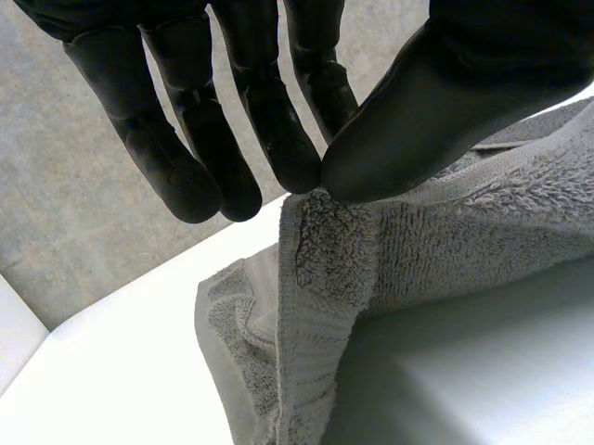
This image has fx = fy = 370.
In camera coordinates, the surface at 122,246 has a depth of 27.6 inches.
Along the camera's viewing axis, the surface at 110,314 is 23.2 inches out.
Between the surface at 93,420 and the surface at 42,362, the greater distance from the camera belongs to the surface at 42,362.
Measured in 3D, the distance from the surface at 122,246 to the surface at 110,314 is 6.2 inches.
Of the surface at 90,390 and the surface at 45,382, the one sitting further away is the surface at 45,382.
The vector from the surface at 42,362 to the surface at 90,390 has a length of 9.0 inches.
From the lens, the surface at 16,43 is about 23.6 inches away.
